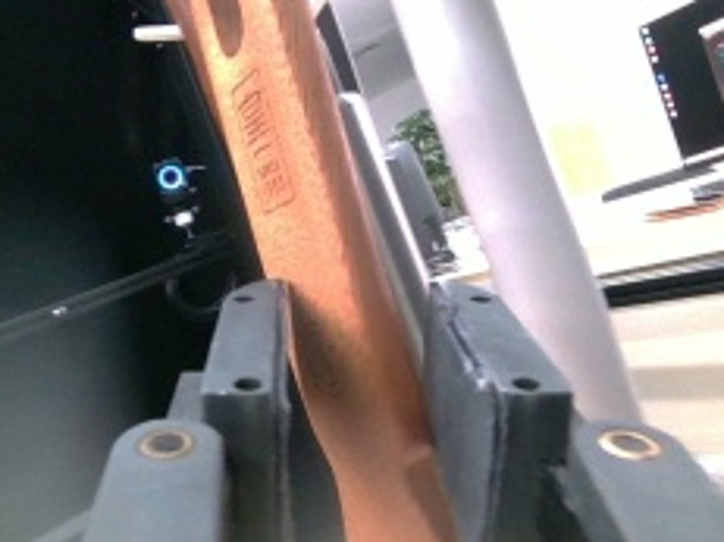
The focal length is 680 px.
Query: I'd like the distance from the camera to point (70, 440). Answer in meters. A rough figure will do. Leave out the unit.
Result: 1.3
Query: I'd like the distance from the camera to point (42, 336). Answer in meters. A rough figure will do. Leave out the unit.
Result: 1.3
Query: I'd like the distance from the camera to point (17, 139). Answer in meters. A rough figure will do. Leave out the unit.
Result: 1.4
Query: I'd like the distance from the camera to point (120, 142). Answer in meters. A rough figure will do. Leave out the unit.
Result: 1.5
